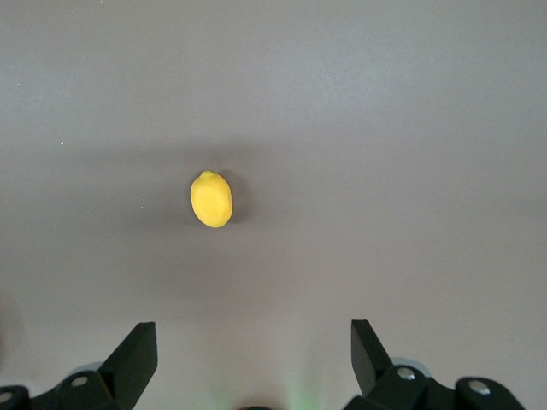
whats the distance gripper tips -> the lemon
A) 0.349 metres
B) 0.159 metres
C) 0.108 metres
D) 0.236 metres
A
